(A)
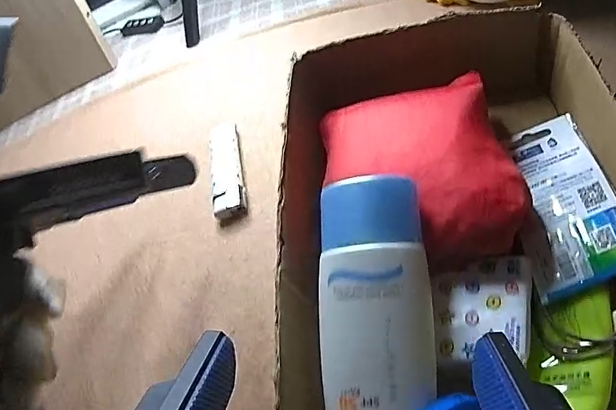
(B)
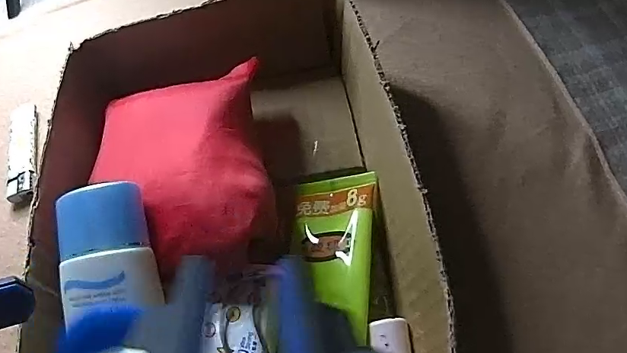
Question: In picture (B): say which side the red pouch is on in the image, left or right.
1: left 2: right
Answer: 1

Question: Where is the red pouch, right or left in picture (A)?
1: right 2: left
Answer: 1

